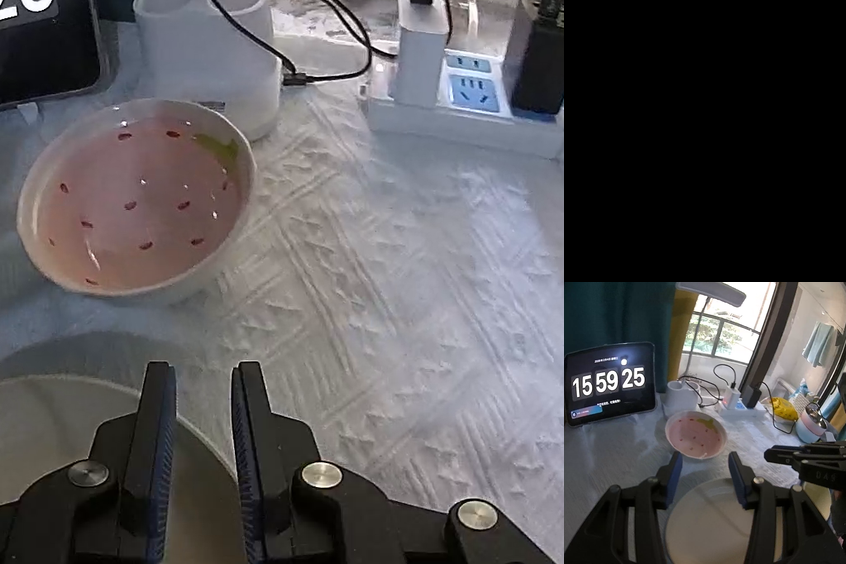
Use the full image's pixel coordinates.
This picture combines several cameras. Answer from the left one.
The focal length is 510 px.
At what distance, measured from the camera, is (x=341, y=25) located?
0.355m

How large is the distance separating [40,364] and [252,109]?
0.675 feet

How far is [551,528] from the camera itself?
204 millimetres

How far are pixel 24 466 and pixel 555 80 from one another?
37.3cm

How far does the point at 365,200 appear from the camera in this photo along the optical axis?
11.67 inches

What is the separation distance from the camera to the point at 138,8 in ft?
0.951

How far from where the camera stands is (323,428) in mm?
236

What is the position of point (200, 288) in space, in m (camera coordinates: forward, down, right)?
(0.264, 0.003, -0.042)

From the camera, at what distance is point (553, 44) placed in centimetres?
24.8

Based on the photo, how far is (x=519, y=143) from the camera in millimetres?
304

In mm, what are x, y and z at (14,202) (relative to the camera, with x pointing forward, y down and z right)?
(299, -51, -175)

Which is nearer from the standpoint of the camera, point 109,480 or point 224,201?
point 109,480

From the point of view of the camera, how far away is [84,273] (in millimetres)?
259

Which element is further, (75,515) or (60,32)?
(60,32)

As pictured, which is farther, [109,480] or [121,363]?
[121,363]

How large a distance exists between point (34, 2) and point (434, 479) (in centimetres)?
38.5

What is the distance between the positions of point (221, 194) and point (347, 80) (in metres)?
0.146
